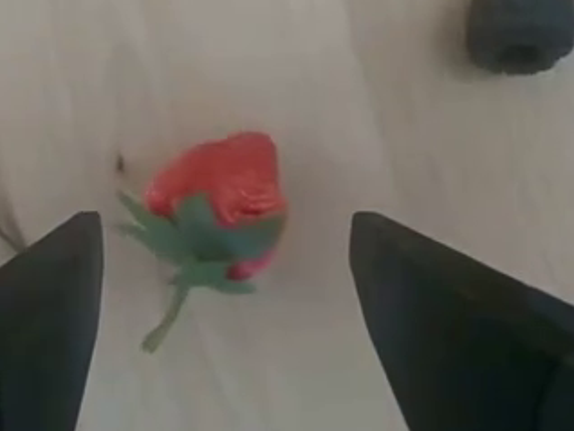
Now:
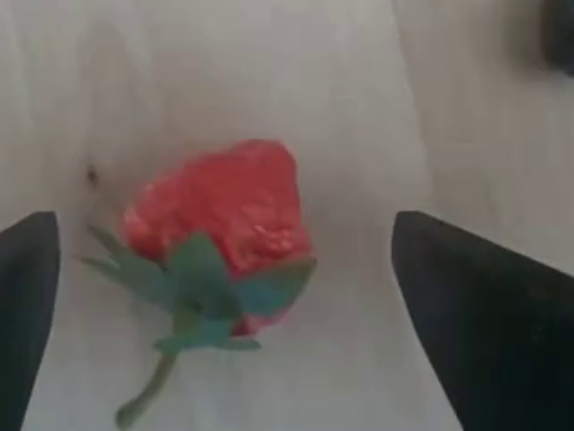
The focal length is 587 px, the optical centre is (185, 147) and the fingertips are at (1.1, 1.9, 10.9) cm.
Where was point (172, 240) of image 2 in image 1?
[181, 199]
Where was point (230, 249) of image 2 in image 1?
[222, 209]
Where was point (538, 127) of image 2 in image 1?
[470, 112]
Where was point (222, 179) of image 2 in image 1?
[219, 161]
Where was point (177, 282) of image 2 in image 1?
[185, 235]
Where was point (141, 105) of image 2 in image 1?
[154, 106]
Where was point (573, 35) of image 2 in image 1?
[485, 41]
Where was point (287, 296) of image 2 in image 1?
[269, 242]
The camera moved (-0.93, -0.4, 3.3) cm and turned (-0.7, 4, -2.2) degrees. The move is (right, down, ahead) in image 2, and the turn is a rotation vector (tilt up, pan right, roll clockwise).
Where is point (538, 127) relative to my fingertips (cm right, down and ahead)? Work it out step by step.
In image 1: (470, 112)
Lens distortion: small
Without the rotation = (470, 112) rotated by (0.7, -4, 2.2) degrees = (422, 116)
Parallax in x = 422 - 538 = -116 px
Pixels from centre = 422 - 185 = 237 px
Depth = (focal length · move right - pixels from centre · move ahead) / parallax = (587 · (-0.93) - 237 · 3.3) / (-116) = (-545.91 - 782.1) / (-116) = -1328.01 / (-116) = 11.4 cm
Right of the camera = (x - centre x) · depth / focal length = (538 - 185) · 11.4 / 587 = 6.9 cm
Down from the camera = (y - centre y) · depth / focal length = (127 - 147) · 11.4 / 587 = -0.4 cm
From the fingertips = (right, down, depth) - fingertips = (6.9, -0.4, 11.4) - (1.1, 1.9, 10.9) = (5.8, -2.3, 0.5) cm
Between the fingers? no
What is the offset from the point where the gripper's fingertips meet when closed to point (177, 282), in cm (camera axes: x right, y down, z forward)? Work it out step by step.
In image 1: (185, 235)
Lens distortion: small
Without the rotation = (185, 235) rotated by (0.7, -4, 2.2) degrees = (141, 227)
Parallax in y = 227 - 282 = -55 px
Pixels from centre = 227 - 147 = 80 px
Depth = (focal length · move down - pixels from centre · move ahead) / parallax = (587 · (-0.4) - 80 · 3.3) / (-55) = (-234.8 - 264) / (-55) = -498.8 / (-55) = 9.1 cm
Right of the camera = (x - centre x) · depth / focal length = (177 - 185) · 9.1 / 587 = -0.1 cm
Down from the camera = (y - centre y) · depth / focal length = (282 - 147) · 9.1 / 587 = 2.1 cm
From the fingertips = (right, down, depth) - fingertips = (-0.1, 2.1, 9.1) - (1.1, 1.9, 10.9) = (-1.2, 0.2, -1.8) cm
Between the fingers? yes
